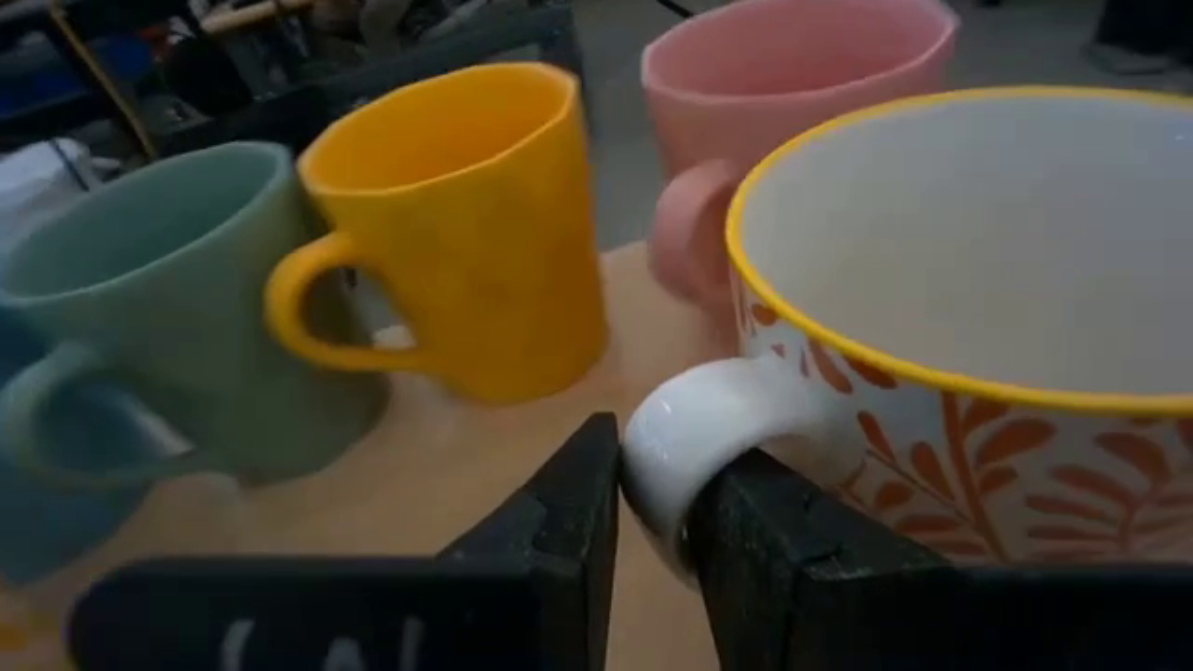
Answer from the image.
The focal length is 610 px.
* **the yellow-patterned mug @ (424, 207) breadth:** 9 centimeters
